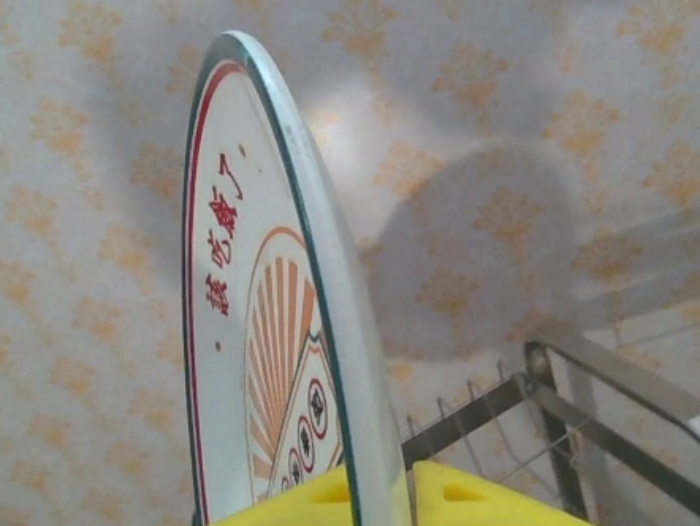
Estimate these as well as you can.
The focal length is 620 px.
Prompt: Let me know whether the point at column 8, row 506 is farther from the camera than 160 centimetres. Return a boolean.
Response: False

Prompt: Which one is closer to the lens, the point at column 298, row 65 or the point at column 639, row 482, in this image?
Response: point at column 298, row 65

Prompt: Of the two, the point at column 667, row 312 and the point at column 254, row 214, which is closest to the camera?
Response: point at column 254, row 214

Prompt: Distance of the point at column 637, row 213 from the lens, in cm?
Response: 49.6

